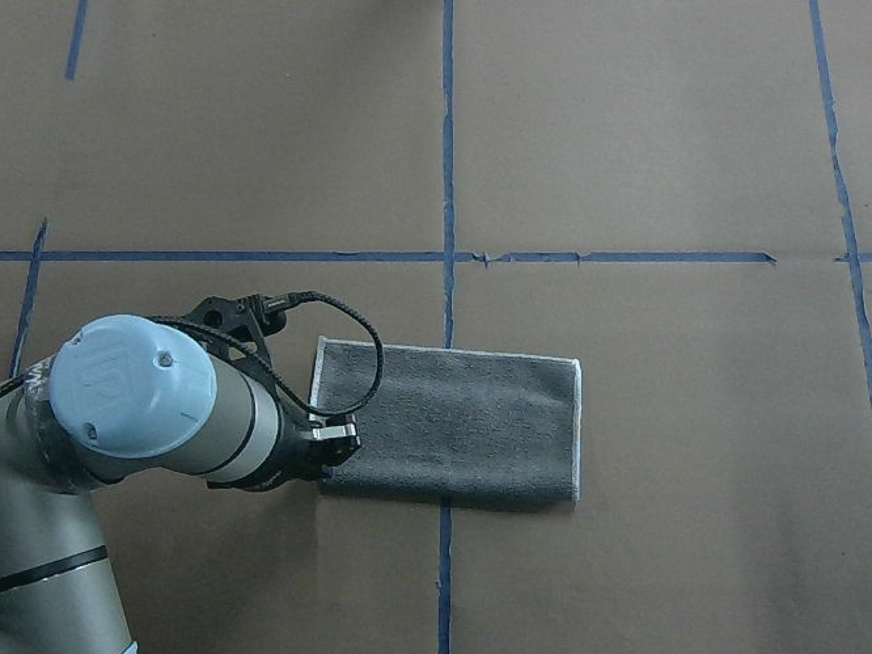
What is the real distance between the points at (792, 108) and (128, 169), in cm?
69.3
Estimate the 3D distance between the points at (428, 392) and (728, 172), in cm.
38.7
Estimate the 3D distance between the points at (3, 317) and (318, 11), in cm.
46.0
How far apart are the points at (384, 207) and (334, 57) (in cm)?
19.2
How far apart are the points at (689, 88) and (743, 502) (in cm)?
44.5
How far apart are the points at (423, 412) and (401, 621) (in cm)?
18.4
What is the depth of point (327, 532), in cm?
80.0
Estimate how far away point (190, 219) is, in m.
0.91
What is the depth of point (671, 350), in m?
0.86
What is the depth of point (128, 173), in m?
0.93
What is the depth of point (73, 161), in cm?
93.3
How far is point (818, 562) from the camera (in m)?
0.80
